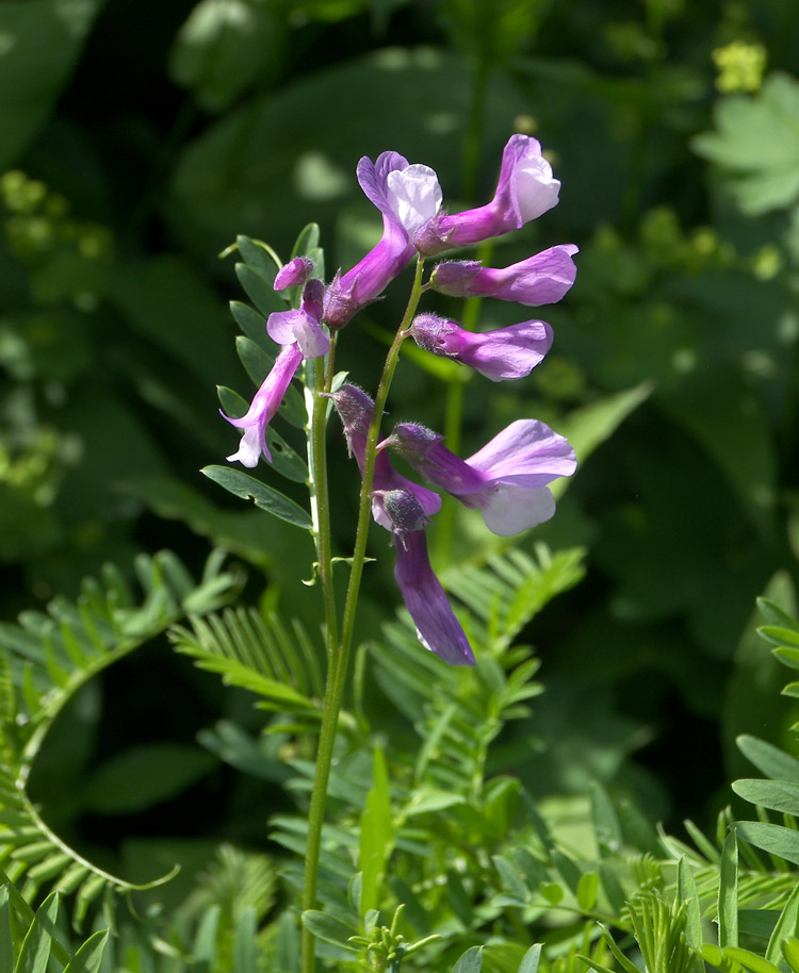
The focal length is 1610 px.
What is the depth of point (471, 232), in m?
0.195
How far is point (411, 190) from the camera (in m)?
0.188
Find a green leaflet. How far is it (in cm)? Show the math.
Position in the image: (375, 834)
Edges: (364, 914), (381, 751)
Span in the image = sqrt((381 - 364)**2 + (914 - 751)**2) = 164 px
Physical span ~ 2.2 cm
Depth = focal length * physical span / span in the image = 1610 * 2.2 / 164 = 21.6 cm
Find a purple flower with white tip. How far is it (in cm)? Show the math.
Position in the image: (493, 471)
Edges: (382, 445), (570, 475)
Span in the image = sqrt((570 - 382)**2 + (475 - 445)**2) = 190 px
Physical span ~ 2.3 cm
Depth = focal length * physical span / span in the image = 1610 * 2.3 / 190 = 19.5 cm
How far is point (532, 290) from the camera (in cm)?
19.0
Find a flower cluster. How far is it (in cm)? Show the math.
Position in the image: (485, 352)
Edges: (429, 646), (434, 174)
Span in the image = sqrt((434 - 429)**2 + (646 - 174)**2) = 472 px
Physical span ~ 5.7 cm
Depth = focal length * physical span / span in the image = 1610 * 5.7 / 472 = 19.4 cm
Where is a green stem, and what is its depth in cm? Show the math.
Position in the image: (371, 467)
Edges: (342, 653), (419, 260)
Span in the image = sqrt((419 - 342)**2 + (653 - 260)**2) = 400 px
Physical span ~ 4.7 cm
Depth = focal length * physical span / span in the image = 1610 * 4.7 / 400 = 18.9 cm
